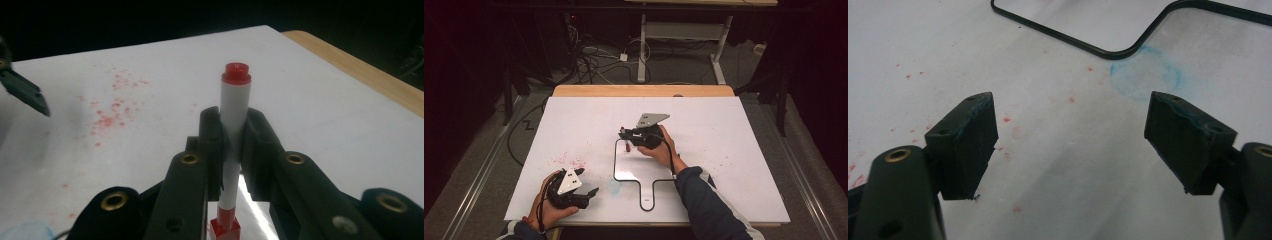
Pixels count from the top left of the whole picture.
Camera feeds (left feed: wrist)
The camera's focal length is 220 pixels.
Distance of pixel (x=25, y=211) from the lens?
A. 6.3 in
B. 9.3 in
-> A. 6.3 in
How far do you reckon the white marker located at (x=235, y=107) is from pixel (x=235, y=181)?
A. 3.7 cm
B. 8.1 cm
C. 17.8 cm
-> A. 3.7 cm
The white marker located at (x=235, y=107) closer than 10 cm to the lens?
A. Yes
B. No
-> A. Yes
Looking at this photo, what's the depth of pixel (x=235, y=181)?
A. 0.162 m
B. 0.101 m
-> B. 0.101 m
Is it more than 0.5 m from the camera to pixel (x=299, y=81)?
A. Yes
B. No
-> B. No
